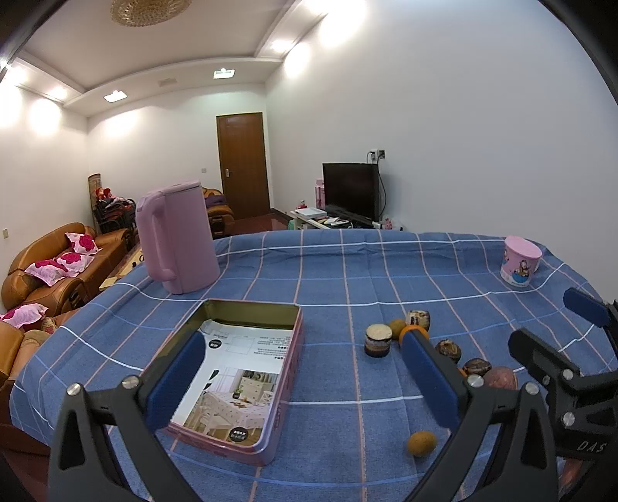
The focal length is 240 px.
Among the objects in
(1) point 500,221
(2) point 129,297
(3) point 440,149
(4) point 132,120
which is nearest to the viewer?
(2) point 129,297

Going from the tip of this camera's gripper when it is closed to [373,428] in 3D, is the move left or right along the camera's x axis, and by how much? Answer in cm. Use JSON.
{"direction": "right", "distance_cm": 6.7}

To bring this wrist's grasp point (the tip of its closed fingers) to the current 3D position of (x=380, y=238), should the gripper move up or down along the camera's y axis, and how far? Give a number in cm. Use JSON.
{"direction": "up", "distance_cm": 9.2}

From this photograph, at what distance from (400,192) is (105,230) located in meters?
4.175

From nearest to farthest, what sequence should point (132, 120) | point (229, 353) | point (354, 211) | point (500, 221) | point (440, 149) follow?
point (229, 353) < point (500, 221) < point (440, 149) < point (354, 211) < point (132, 120)

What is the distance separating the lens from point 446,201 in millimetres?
1202

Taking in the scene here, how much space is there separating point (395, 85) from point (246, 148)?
132.32 inches

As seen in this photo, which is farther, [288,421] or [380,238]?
[380,238]

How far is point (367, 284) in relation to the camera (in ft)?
1.405

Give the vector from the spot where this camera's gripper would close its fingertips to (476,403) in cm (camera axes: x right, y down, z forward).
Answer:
(5.5, 0.9, -8.2)

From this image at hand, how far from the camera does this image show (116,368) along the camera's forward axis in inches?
9.26

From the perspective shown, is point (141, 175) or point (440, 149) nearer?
point (440, 149)

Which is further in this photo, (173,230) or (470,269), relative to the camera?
(470,269)

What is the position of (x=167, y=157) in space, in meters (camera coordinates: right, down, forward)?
(-2.406, -1.885, 3.384)

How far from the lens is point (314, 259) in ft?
1.658

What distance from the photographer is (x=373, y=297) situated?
38.6 cm

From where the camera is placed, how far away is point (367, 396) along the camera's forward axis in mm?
213

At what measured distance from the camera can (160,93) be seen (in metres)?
2.857

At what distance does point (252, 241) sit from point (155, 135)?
424.0 centimetres

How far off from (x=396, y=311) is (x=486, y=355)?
0.162 m

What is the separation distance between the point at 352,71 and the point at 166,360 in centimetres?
233.4

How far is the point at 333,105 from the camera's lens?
1967 millimetres

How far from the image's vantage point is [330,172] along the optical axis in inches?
81.65

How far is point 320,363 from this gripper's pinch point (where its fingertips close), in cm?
16.2

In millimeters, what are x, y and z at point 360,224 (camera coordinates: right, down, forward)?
(459, -316, 1826)

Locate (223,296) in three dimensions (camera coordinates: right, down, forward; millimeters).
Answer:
(-147, 61, 422)

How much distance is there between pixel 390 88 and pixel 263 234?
1.583 metres
